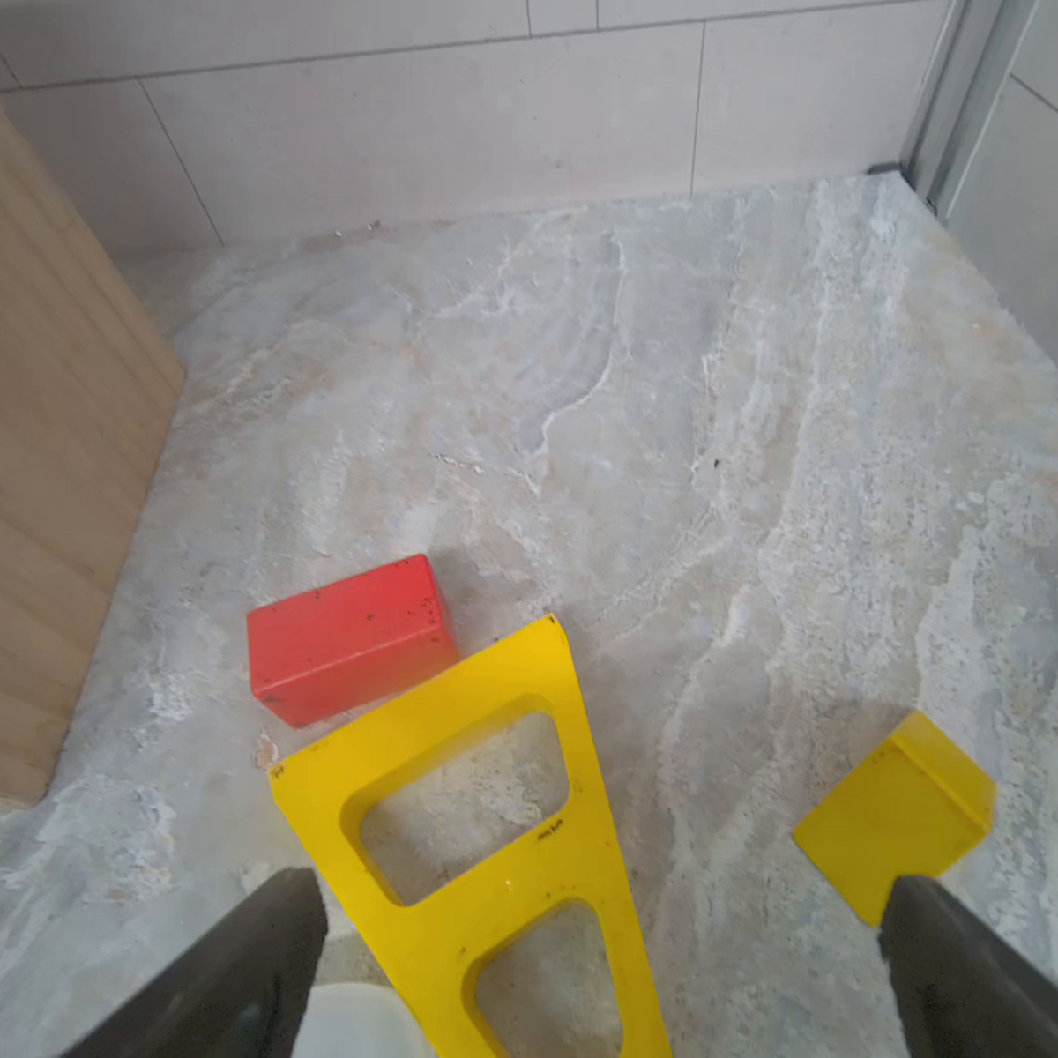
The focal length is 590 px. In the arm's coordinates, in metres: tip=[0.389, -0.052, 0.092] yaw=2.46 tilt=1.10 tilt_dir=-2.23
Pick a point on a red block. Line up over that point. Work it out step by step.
Red block: at (346, 637)
Spot straight below the gripper: (614, 948)
Error right in the picture ≈ -0.082 m
Error up in the picture ≈ 0.074 m
Picture right, in the arm's axes = (cos(yaw), sin(yaw)) = (cos(2.46), sin(2.46)) = (-0.777, 0.630)
Picture up, in the arm's axes = (-sin(yaw), cos(yaw)) = (-0.630, -0.777)
Move = error right * picture right + error up * picture up = -0.082 * (-0.777, 0.630) + 0.074 * (-0.630, -0.777) = (0.017, -0.109) m
New position = tip + move = (0.389, -0.052) + (0.017, -0.109) = (0.406, -0.161) m
Distance to move = sqrt(0.017^2 + (-0.109)^2) = 0.110 m
Lined up before moving (within 0.02 m)? 0.110 >= 0.02, so no
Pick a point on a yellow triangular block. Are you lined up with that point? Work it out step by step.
Yellow triangular block: at (475, 806)
Spot straight below the gripper: (614, 948)
Error right in the picture ≈ -0.043 m
Error up in the picture ≈ 0.036 m
Picture right, in the arm's axes = (cos(yaw), sin(yaw)) = (cos(2.46), sin(2.46)) = (-0.777, 0.630)
Picture up, in the arm's axes = (-sin(yaw), cos(yaw)) = (-0.630, -0.777)
Move = error right * picture right + error up * picture up = -0.043 * (-0.777, 0.630) + 0.036 * (-0.630, -0.777) = (0.011, -0.055) m
New position = tip + move = (0.389, -0.052) + (0.011, -0.055) = (0.400, -0.107) m
Distance to move = sqrt(0.011^2 + (-0.055)^2) = 0.056 m
Lined up (within 0.02 m)? 0.056 >= 0.02, so no
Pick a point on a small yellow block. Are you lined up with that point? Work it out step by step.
Small yellow block: at (897, 815)
Spot straight below the gripper: (614, 948)
Error right in the picture ≈ 0.075 m
Error up in the picture ≈ 0.028 m
Picture right, in the arm's axes = (cos(yaw), sin(yaw)) = (cos(2.46), sin(2.46)) = (-0.777, 0.630)
Picture up, in the arm's axes = (-sin(yaw), cos(yaw)) = (-0.630, -0.777)
Move = error right * picture right + error up * picture up = 0.075 * (-0.777, 0.630) + 0.028 * (-0.630, -0.777) = (-0.076, 0.025) m
New position = tip + move = (0.389, -0.052) + (-0.076, 0.025) = (0.313, -0.027) m
Distance to move = sqrt((-0.076)^2 + 0.025^2) = 0.080 m
Lined up (within 0.02 m)? 0.080 >= 0.02, so no
